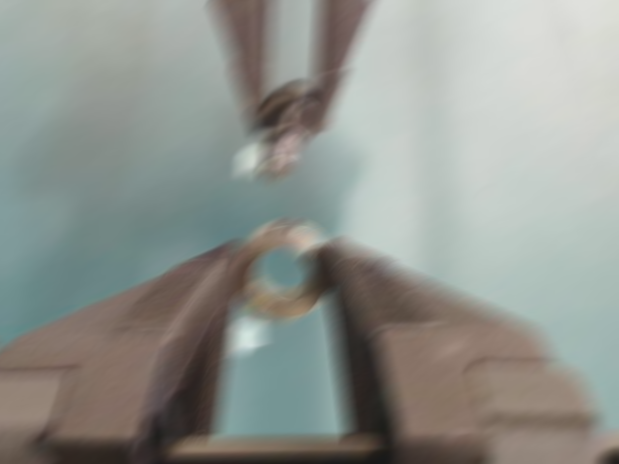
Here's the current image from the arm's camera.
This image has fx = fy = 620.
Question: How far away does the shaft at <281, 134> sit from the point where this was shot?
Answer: 165 mm

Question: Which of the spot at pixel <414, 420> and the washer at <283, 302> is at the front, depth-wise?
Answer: The spot at pixel <414, 420>

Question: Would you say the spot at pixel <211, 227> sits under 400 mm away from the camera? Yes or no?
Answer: Yes

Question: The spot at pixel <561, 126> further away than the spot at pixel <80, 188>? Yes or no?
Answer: Yes

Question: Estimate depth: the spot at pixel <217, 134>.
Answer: 266 mm

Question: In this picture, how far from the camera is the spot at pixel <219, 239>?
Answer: 245 mm

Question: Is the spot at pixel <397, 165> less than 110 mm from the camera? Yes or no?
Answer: No

